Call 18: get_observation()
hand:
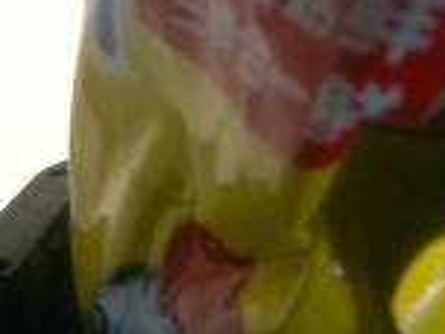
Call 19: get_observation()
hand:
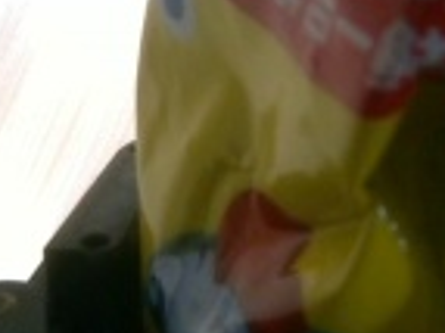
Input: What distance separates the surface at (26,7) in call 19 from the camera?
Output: About 269 mm.
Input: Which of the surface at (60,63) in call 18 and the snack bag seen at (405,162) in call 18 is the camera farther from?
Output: The surface at (60,63) in call 18.
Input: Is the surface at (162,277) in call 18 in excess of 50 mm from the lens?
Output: Yes.
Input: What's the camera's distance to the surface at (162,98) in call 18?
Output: About 61 mm.
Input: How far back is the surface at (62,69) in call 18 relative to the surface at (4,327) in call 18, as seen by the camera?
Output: About 224 mm.
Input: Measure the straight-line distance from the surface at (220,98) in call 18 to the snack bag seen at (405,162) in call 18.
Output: About 17 mm.
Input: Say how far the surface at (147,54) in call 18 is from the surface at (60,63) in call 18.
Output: About 245 mm.
